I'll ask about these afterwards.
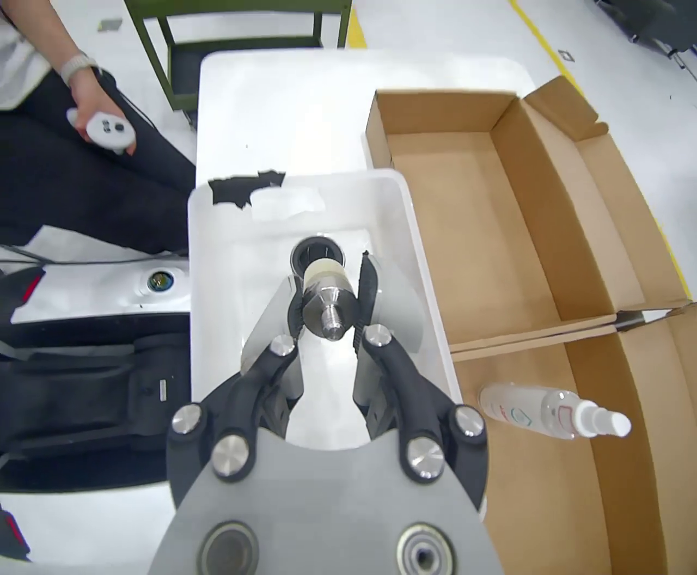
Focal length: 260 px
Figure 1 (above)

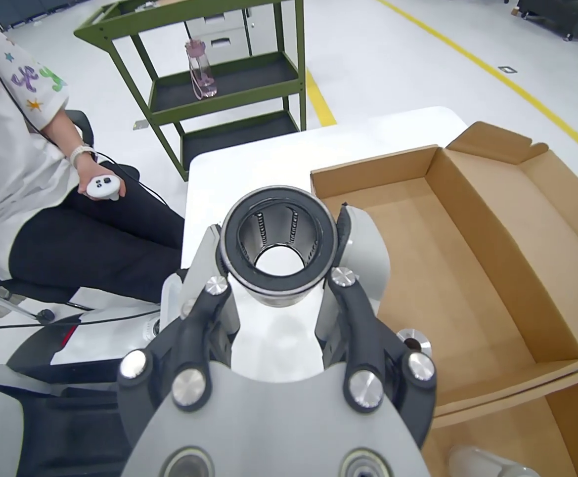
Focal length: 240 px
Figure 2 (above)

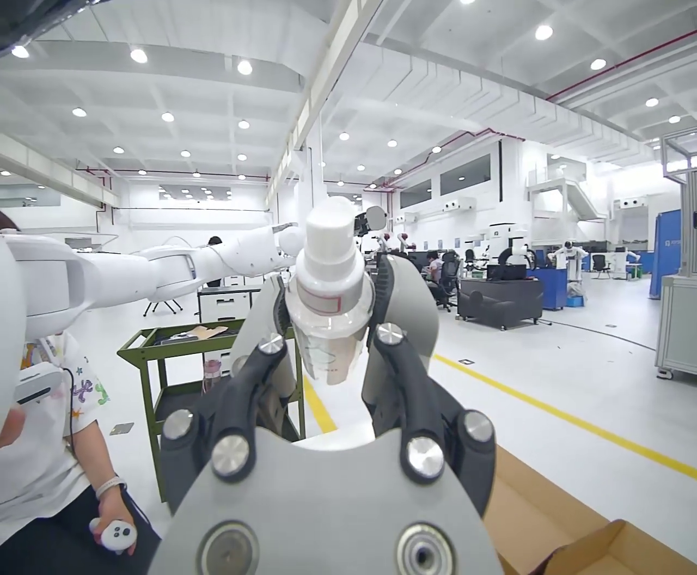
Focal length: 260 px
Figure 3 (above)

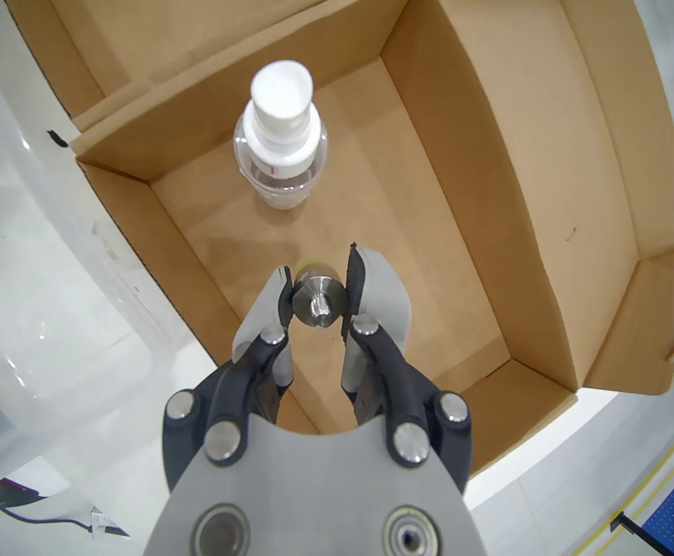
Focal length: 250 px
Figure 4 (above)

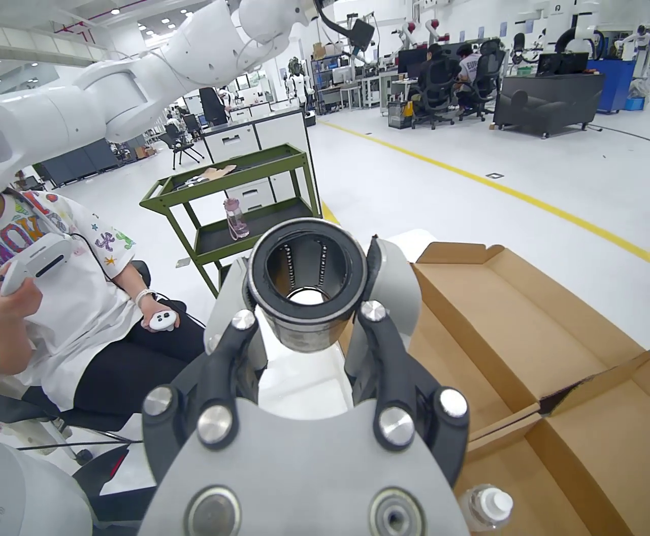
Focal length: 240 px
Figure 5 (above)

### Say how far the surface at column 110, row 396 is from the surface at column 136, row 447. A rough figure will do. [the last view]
18 cm

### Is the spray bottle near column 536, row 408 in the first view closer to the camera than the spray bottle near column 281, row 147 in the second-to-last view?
No

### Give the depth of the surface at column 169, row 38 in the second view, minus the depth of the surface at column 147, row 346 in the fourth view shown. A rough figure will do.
219 cm

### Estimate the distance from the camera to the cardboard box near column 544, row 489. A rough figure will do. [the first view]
26 cm

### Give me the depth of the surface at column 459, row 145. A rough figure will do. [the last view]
290 cm

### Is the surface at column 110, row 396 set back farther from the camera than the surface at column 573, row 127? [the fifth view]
No

